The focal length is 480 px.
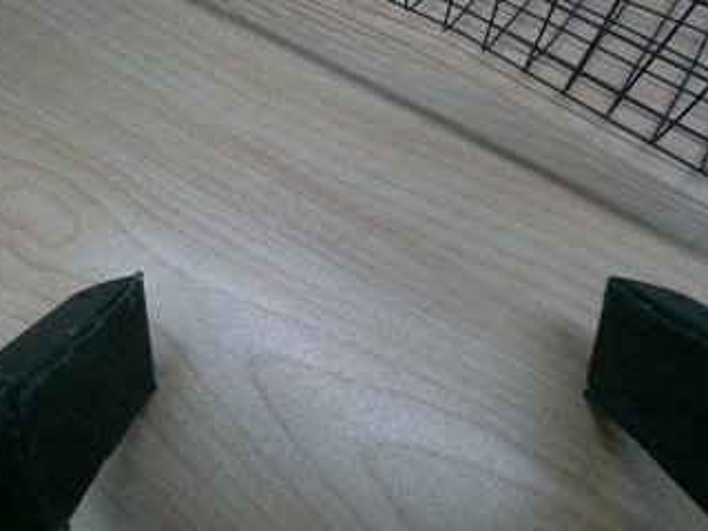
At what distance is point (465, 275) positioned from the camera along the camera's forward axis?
0.11 metres

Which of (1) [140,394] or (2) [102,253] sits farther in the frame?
(2) [102,253]

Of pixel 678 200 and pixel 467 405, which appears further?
pixel 678 200

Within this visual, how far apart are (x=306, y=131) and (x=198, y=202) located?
0.03m

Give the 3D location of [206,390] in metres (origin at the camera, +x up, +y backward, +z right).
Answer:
(-0.025, -0.095, -0.030)

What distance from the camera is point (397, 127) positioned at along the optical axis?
0.13 metres

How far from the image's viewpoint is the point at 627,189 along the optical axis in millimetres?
122

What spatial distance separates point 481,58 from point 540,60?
17 mm

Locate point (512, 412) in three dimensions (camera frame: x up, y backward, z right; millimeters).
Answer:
(-29, -96, 31)

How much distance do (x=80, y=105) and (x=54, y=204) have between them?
0.03 m

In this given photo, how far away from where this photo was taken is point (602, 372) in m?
0.09

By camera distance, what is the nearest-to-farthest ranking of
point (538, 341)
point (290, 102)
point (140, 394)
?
point (140, 394) → point (538, 341) → point (290, 102)

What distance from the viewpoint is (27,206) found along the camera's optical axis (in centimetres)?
11.3

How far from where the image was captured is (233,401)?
0.310 feet

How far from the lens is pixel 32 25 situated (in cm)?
14.3

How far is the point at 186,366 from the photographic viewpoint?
0.319 ft

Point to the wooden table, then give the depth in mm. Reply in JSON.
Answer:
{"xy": [193, 167], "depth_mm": 120}
